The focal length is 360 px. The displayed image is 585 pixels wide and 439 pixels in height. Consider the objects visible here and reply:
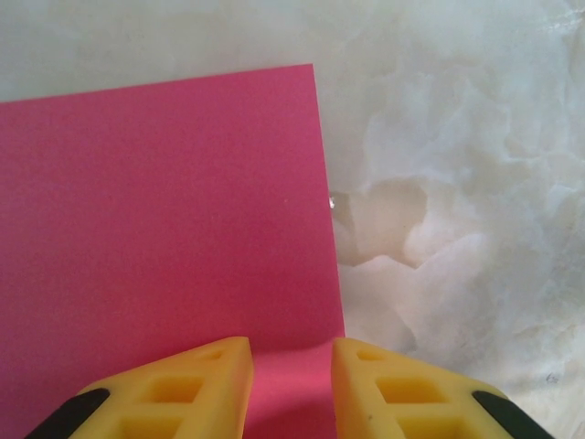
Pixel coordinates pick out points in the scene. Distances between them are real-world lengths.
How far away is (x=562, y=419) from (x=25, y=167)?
11.11 inches

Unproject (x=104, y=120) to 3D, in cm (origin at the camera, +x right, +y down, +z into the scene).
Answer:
(-3.4, -1.9, 6.7)

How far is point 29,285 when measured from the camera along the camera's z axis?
0.238 feet

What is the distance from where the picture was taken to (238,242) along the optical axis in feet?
0.284

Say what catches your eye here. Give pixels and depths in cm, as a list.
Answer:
- sheet (155, 229): 7.8 cm
- tabletop (456, 183): 11.7 cm

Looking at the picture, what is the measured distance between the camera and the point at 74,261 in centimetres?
7.4

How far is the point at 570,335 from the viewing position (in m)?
0.186

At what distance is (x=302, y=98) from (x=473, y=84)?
2.44 inches

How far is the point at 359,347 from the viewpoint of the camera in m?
0.083

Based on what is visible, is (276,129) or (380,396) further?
(276,129)

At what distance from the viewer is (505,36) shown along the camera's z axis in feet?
0.366

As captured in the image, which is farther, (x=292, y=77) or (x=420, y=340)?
(x=420, y=340)

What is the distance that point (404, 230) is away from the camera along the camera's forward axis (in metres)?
0.110

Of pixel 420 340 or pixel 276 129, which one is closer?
pixel 276 129

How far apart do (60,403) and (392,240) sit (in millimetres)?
95

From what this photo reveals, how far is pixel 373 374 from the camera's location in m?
0.070

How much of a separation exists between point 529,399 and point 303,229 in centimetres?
17.4

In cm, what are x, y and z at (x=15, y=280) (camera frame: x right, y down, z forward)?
(-5.4, 1.2, 7.1)
